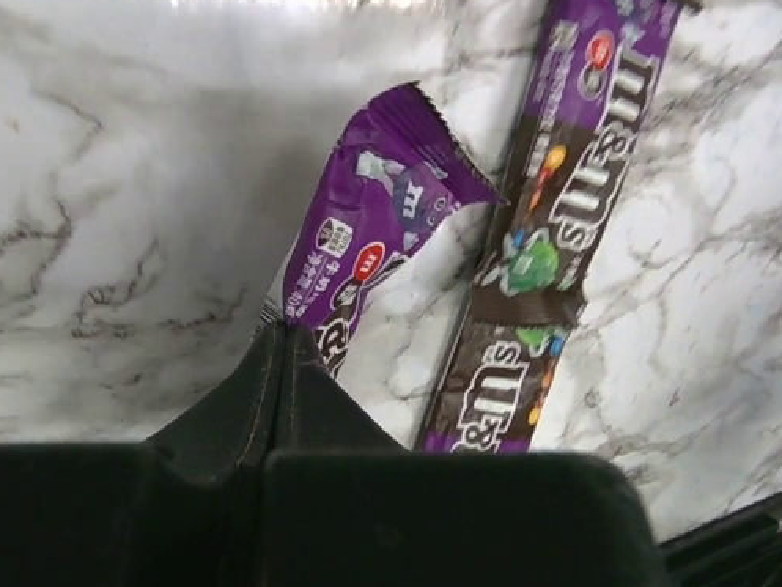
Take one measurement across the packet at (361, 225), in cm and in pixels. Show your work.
Real span ~ 6.3 cm
Edges: (273, 320), (449, 132)
Apparent span = sqrt((449 - 273)**2 + (320 - 132)**2) = 258 px
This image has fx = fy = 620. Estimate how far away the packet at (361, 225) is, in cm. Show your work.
Depth = focal length * real span / apparent span = 620 * 6.3 / 258 = 15.1 cm
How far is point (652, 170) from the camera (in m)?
0.26
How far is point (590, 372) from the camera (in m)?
0.28
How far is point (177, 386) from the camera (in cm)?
19.2
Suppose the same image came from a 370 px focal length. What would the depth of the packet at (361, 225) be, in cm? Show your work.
Depth = focal length * real span / apparent span = 370 * 6.3 / 258 = 9.0 cm
